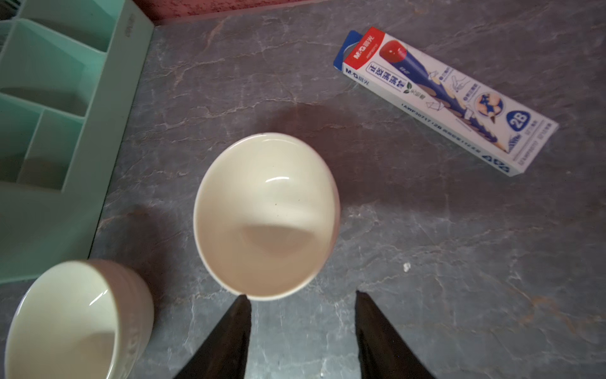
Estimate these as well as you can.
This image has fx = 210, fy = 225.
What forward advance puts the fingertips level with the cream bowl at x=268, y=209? In the gripper's forward direction, the gap from the tips to the cream bowl at x=268, y=209 measures 11.8 centimetres.
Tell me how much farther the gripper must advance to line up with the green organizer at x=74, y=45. The gripper's remaining advance to be level with the green organizer at x=74, y=45 is 22.3 centimetres.
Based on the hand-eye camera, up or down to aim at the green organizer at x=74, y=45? From the wrist cam's viewpoint, getting the tool on the green organizer at x=74, y=45 means going up.
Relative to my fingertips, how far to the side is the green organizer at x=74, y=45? The sideways correction needed to align the end effector with the green organizer at x=74, y=45 is 26.4 centimetres to the left.
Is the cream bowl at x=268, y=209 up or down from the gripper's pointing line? In the end effector's frame, pointing straight at the cream bowl at x=268, y=209 requires the gripper to move down.
